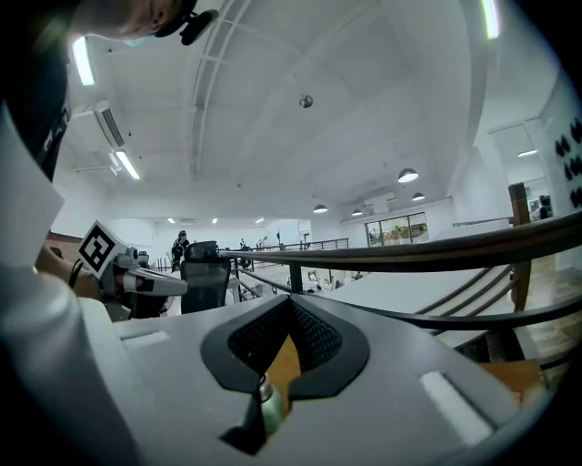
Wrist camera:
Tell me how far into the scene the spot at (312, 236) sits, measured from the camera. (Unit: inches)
229.9 in
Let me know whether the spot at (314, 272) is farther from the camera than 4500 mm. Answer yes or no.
Yes
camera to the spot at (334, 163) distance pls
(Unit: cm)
396.1 cm
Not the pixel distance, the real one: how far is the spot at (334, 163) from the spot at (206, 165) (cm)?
385.3 cm
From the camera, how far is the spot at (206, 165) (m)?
3.406 m
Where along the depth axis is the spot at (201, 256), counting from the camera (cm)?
97.1 cm
